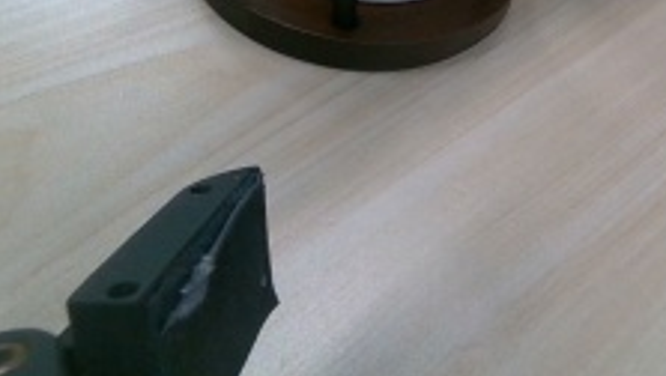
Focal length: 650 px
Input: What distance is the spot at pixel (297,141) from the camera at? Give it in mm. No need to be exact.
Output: about 171 mm
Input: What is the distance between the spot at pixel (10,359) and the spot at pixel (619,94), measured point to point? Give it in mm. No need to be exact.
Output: about 180 mm
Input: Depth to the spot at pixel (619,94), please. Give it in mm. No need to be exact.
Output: about 193 mm
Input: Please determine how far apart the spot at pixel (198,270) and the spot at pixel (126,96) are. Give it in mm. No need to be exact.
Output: about 110 mm
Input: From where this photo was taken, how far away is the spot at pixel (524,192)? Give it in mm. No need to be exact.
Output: about 167 mm
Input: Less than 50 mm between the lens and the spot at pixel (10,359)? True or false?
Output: false
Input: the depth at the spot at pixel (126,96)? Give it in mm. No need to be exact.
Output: about 174 mm
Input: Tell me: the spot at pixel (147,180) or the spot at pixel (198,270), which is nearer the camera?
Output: the spot at pixel (198,270)
